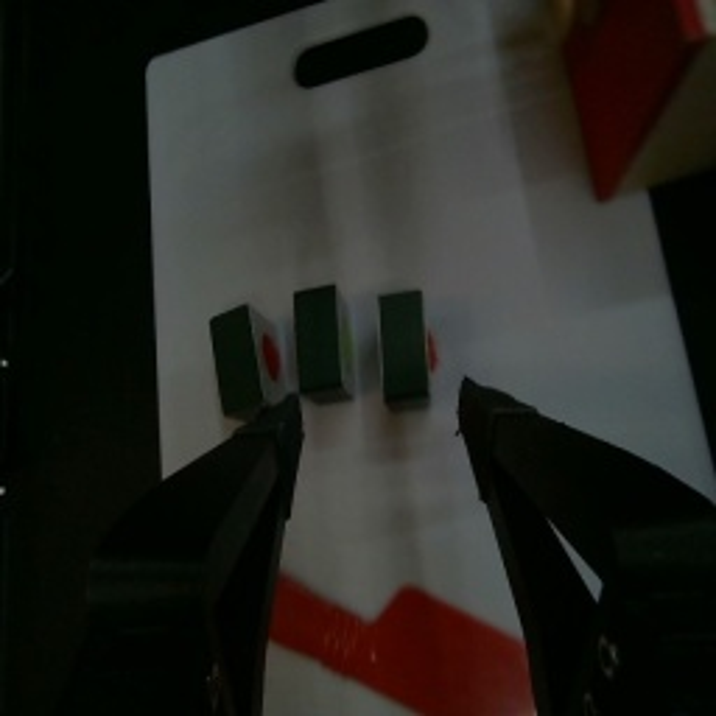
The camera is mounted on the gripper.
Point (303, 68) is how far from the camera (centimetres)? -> 26.2
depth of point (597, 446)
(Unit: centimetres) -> 9.5
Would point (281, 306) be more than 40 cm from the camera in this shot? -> No.
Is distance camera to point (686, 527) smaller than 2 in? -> No.
